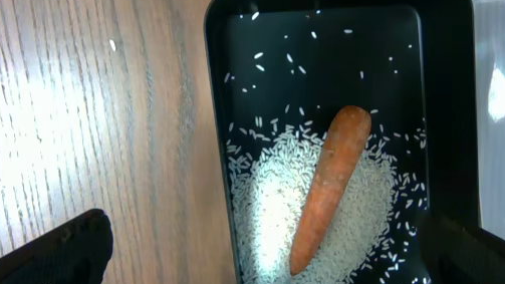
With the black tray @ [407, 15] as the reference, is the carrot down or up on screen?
Down.

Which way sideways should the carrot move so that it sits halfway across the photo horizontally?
Left.

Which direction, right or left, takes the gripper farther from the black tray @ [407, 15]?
Left.

